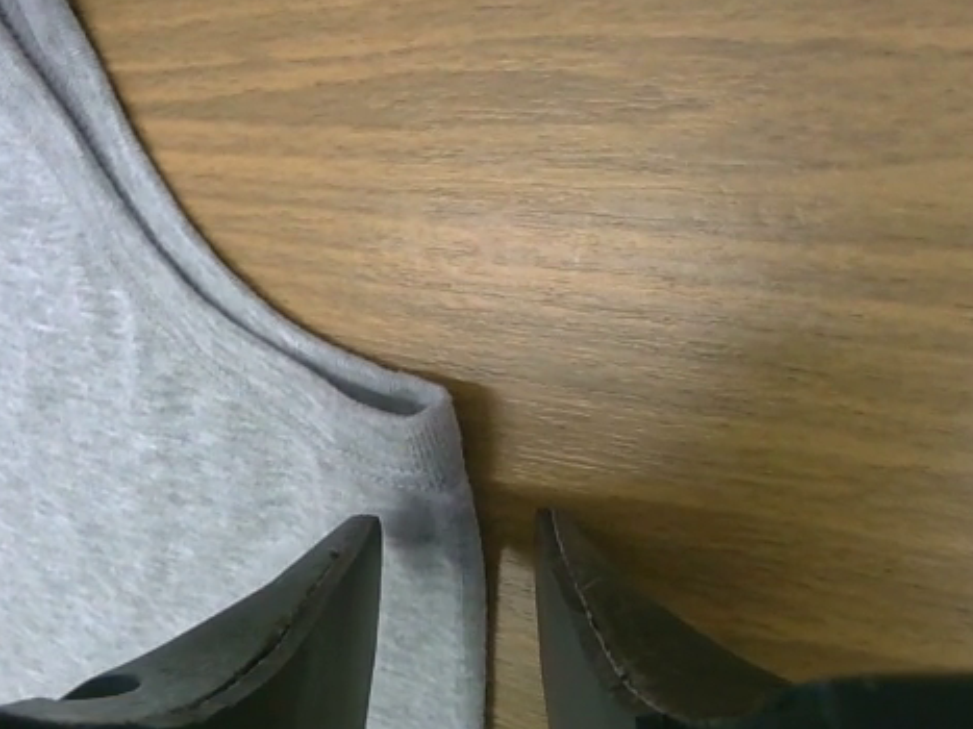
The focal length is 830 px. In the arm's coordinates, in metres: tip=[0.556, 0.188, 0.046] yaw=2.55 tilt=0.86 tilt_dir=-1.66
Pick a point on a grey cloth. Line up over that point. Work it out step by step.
Grey cloth: pixel (103, 442)
Going straight down, the gripper lands at: (480, 516)
Error right in the picture ≈ -0.111 m
Error up in the picture ≈ 0.005 m
Picture right, in the arm's axes = (cos(yaw), sin(yaw)) = (cos(2.55), sin(2.55)) = (-0.830, 0.558)
Picture up, in the arm's axes = (-sin(yaw), cos(yaw)) = (-0.558, -0.830)
Move = error right · picture right + error up · picture up = -0.111 · (-0.830, 0.558) + 0.005 · (-0.558, -0.830) = (0.089, -0.066) m
Goal = tip + move = (0.556, 0.188) + (0.089, -0.066) = (0.645, 0.122) m
Distance to move = √(0.089² + (-0.066)²) = 0.111 m
Already lined up (within 0.02 m)? 0.111 ≥ 0.02, so no
